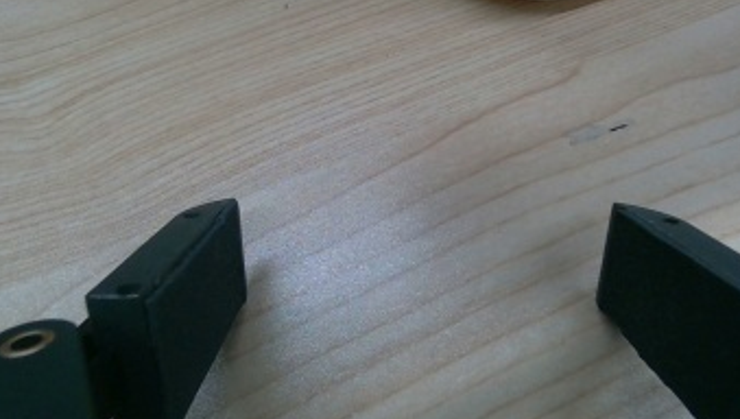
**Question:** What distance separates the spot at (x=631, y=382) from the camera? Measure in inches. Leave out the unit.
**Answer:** 3.7

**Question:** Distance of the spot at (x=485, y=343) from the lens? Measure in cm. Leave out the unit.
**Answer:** 9.9

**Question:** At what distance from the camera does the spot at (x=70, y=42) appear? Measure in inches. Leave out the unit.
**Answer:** 5.4

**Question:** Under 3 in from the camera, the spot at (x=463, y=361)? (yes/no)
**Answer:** No

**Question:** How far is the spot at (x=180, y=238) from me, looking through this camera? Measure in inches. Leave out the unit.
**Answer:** 3.0

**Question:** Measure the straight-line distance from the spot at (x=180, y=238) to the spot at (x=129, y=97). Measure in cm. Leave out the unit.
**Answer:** 7.3

